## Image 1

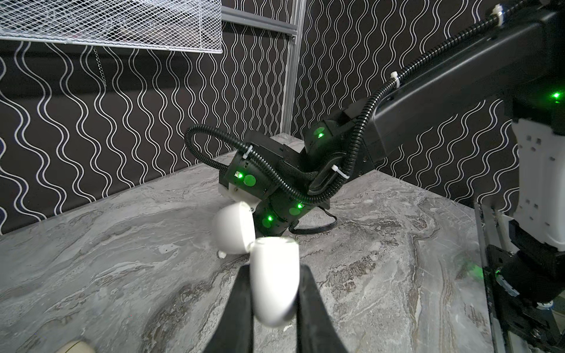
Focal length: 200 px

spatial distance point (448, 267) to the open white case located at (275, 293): 0.495 m
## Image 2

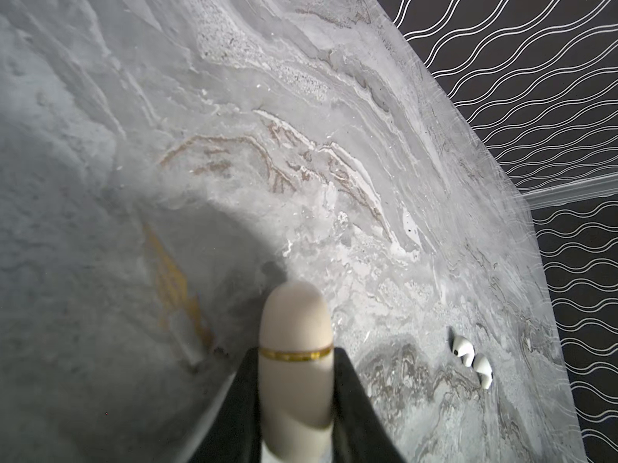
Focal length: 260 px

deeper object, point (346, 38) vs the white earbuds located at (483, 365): The white earbuds located at (483, 365)
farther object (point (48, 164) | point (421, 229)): Point (421, 229)
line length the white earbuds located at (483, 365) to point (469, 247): 0.121 m
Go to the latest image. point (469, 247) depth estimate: 0.316 m
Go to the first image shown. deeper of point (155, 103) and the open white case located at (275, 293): Point (155, 103)
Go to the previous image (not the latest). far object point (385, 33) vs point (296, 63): Point (296, 63)
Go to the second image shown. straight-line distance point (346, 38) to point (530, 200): 0.776 m
